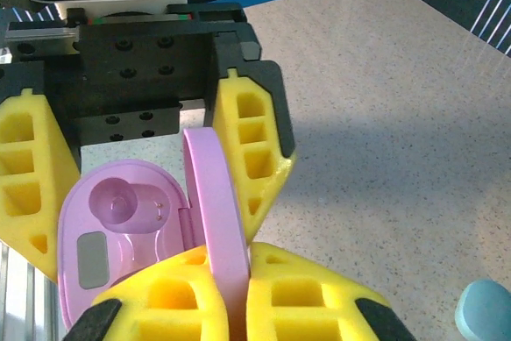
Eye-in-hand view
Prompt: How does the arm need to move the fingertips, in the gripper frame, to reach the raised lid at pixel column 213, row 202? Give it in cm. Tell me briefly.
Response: 0.5cm to the left, 2.5cm up and 0.6cm back.

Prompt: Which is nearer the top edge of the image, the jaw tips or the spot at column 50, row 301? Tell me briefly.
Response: The jaw tips are closer to the top edge than the spot at column 50, row 301.

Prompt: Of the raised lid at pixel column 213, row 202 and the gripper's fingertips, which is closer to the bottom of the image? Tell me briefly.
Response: The gripper's fingertips are closer to the bottom edge than the raised lid at pixel column 213, row 202.

